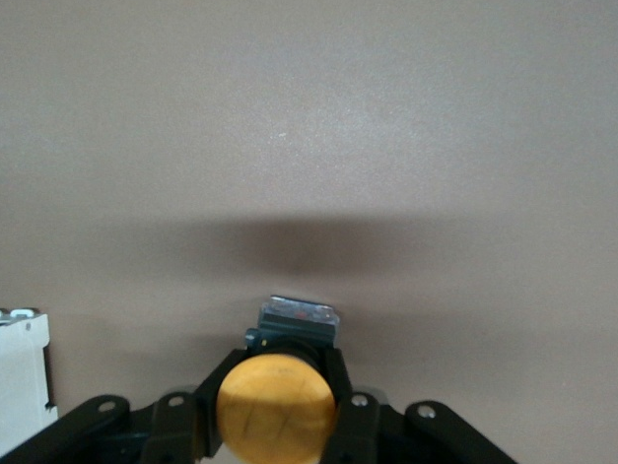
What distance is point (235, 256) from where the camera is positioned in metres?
0.193

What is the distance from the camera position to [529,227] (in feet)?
0.607

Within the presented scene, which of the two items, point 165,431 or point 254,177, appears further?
point 254,177

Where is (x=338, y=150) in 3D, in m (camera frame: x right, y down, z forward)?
(0.014, -0.040, 0.185)

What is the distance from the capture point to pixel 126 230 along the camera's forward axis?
194 mm

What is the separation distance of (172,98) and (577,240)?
0.689 ft

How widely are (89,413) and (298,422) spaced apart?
6.0 cm

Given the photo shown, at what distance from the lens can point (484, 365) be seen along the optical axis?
19.4 cm

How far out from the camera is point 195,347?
0.655ft

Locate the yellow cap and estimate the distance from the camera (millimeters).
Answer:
[277,409], 117 millimeters

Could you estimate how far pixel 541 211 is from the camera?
0.604 feet

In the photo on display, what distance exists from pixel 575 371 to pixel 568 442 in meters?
0.039

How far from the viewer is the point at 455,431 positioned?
0.100 m

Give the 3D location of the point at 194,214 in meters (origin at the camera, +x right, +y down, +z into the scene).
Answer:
(-0.057, -0.009, 0.191)

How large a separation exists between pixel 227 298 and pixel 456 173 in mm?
130

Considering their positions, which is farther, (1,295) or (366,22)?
(1,295)

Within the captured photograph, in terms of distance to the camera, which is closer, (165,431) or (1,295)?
(165,431)

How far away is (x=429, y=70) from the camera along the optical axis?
17.9 centimetres
